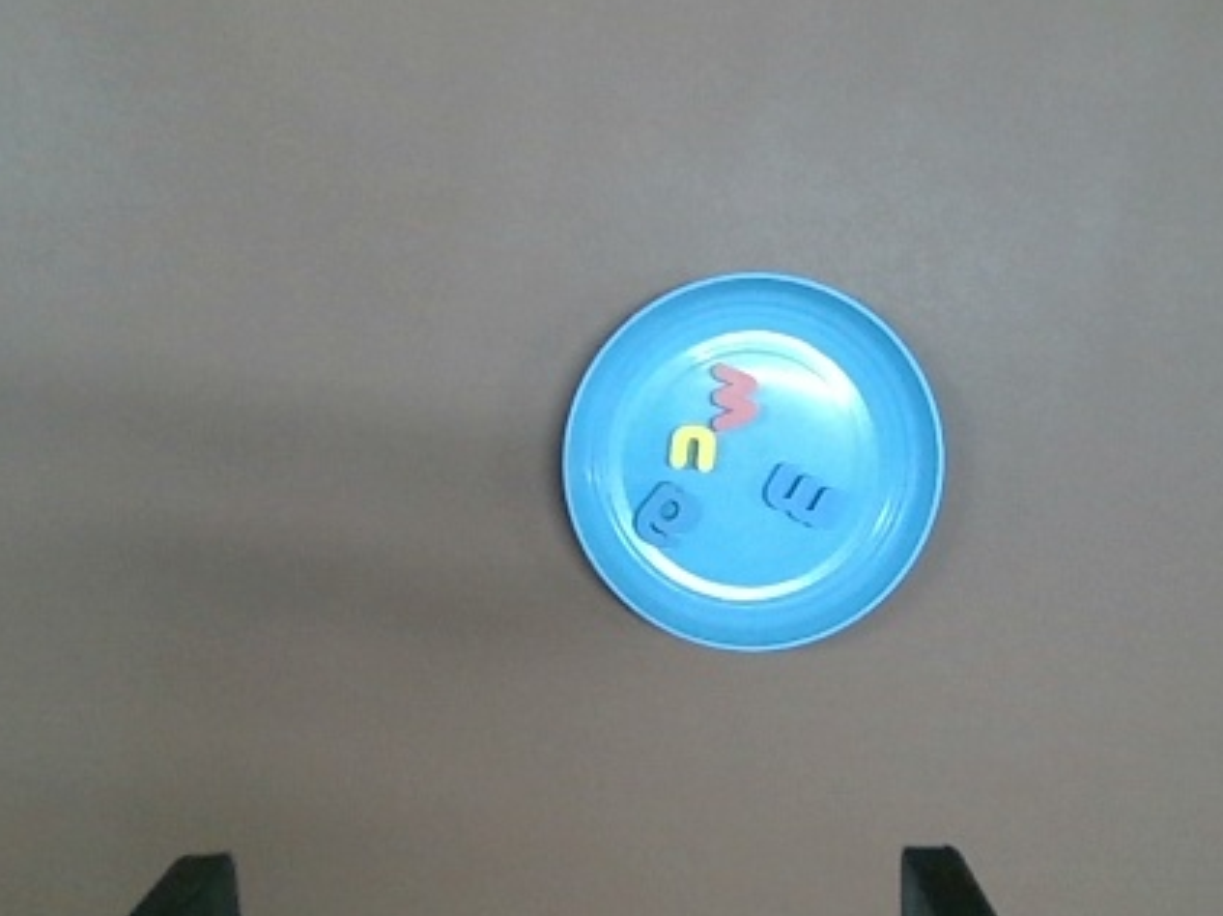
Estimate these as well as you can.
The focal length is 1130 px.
> Determine whether the blue plate @ (x=752, y=439) is wider than 0.1 metres.
(A) Yes
(B) No
A
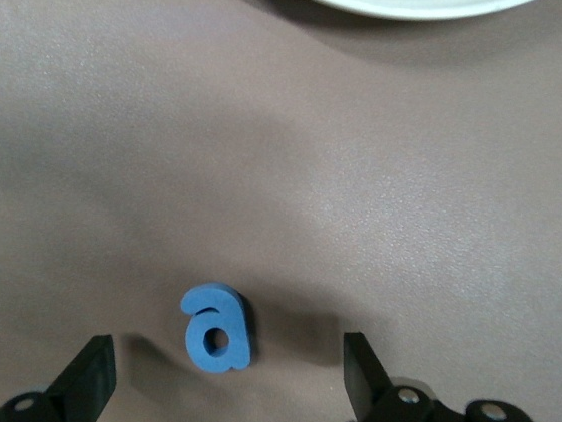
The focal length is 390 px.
> Determine whether the small blue letter @ (x=216, y=307) is wider than 0.01 metres.
(A) Yes
(B) No
A
